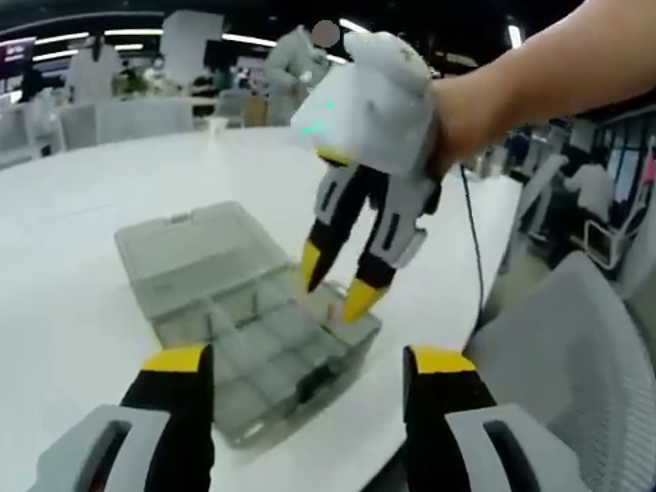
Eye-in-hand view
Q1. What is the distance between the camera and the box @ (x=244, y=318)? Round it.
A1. The depth is 0.27 m.

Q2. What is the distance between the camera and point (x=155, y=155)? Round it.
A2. The depth is 0.72 m.

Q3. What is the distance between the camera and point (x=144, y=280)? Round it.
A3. The depth is 0.23 m.

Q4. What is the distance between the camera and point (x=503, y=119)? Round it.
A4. The depth is 0.16 m.

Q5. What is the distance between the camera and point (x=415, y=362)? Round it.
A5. The depth is 0.10 m.

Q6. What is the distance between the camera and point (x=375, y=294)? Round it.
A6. The depth is 0.20 m.

